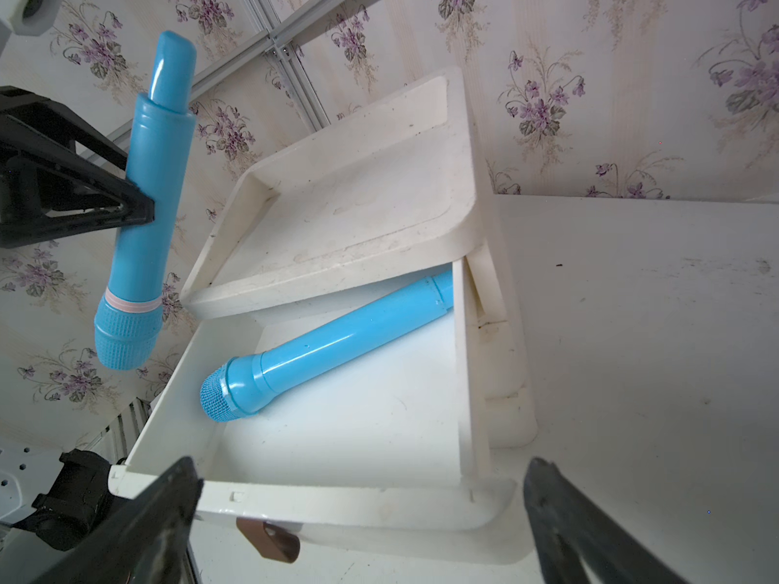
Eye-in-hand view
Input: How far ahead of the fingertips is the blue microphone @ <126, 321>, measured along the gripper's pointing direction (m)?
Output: 0.140 m
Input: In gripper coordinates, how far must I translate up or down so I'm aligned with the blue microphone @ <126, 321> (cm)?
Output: Down: 3.8 cm
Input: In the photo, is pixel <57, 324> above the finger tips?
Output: Yes
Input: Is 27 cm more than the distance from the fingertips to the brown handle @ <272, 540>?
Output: Yes
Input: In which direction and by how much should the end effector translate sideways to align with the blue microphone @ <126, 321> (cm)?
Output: Left: 16.9 cm
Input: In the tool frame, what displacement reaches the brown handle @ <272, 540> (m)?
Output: Left: 0.045 m, down: 0.102 m, forward: 0.038 m
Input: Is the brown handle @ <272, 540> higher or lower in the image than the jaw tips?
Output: Lower
